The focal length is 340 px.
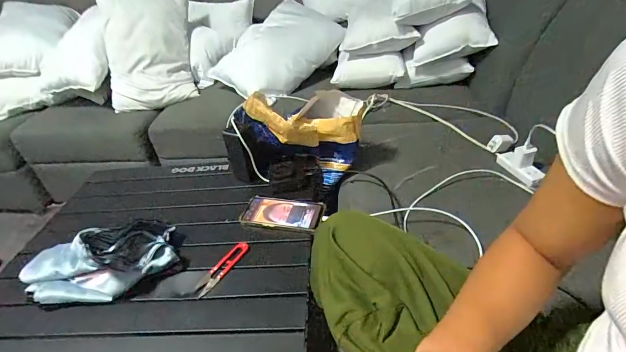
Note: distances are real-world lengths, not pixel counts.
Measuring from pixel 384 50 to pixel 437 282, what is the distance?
37.61 inches

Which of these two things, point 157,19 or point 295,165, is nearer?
point 295,165

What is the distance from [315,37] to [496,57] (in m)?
0.716

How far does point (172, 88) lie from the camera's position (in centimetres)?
136.3

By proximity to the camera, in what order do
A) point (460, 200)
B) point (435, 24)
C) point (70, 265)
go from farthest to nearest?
point (435, 24), point (460, 200), point (70, 265)

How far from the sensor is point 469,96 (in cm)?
112.4

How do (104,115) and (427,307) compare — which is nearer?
(427,307)

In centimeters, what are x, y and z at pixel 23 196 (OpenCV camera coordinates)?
(-126.4, 9.1, 146.7)

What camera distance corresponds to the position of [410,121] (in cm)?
107.0

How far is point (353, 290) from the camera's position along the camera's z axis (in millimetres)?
441

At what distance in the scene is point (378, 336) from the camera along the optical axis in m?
0.414

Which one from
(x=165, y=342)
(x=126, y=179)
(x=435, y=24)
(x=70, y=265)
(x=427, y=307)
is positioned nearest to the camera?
(x=427, y=307)

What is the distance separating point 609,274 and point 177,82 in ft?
4.745

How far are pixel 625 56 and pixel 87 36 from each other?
1.665m

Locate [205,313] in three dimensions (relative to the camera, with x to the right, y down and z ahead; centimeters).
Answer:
(-16.9, 21.7, 52.9)

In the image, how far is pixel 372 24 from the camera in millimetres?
1128

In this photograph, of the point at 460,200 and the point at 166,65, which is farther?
the point at 166,65

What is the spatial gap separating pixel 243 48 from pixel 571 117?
1.224 metres

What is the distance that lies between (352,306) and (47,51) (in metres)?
1.668

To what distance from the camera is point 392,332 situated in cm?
41.0

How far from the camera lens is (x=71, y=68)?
1.394m

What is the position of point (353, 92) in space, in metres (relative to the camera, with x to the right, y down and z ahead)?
(0.156, -0.322, 1.297)

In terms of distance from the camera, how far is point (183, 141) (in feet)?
4.462
